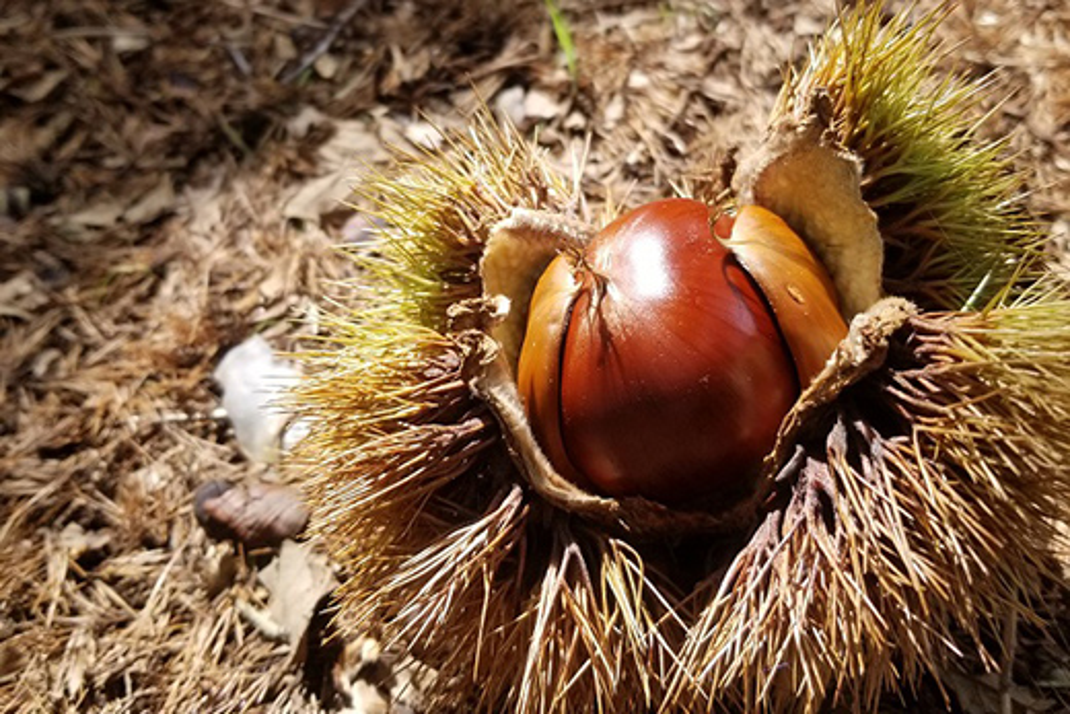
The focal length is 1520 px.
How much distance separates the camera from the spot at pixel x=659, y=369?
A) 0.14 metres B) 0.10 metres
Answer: A) 0.14 metres
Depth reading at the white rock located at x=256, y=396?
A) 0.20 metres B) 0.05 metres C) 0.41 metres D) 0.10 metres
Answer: A) 0.20 metres
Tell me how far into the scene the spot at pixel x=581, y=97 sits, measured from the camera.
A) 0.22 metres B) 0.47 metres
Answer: A) 0.22 metres
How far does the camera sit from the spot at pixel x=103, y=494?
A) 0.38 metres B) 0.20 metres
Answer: B) 0.20 metres
